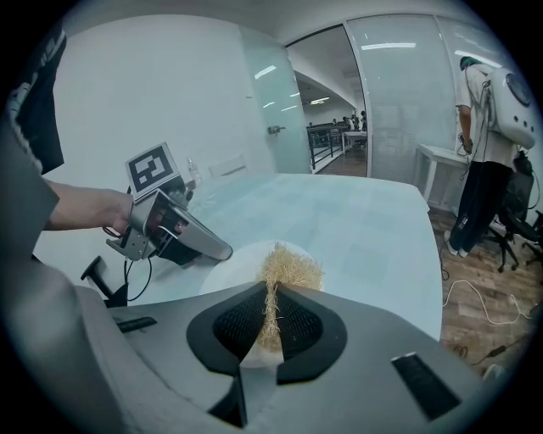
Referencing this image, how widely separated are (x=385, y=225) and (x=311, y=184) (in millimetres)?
222

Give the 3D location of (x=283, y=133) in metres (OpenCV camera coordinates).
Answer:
(0.144, -0.969, 1.312)

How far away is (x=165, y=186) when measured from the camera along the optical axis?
0.440 feet

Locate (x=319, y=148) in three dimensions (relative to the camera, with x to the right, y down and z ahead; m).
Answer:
(1.418, -2.035, 3.375)

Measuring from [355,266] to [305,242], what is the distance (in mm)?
78

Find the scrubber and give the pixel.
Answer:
(290,269)

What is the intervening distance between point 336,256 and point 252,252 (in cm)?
12.0

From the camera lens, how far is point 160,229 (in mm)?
153

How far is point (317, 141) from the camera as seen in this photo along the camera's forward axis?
3.35 m

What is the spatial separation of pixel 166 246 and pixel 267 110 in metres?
1.49

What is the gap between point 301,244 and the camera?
0.19 m

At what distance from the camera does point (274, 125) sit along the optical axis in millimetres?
1204

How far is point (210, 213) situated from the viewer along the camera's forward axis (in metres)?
0.36

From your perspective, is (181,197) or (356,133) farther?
(356,133)

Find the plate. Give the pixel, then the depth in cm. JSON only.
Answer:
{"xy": [226, 274], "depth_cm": 16.8}

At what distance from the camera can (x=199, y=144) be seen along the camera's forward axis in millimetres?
799

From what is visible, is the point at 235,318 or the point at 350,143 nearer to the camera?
the point at 235,318

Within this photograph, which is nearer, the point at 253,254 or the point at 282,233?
the point at 253,254

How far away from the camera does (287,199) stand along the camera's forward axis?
308mm
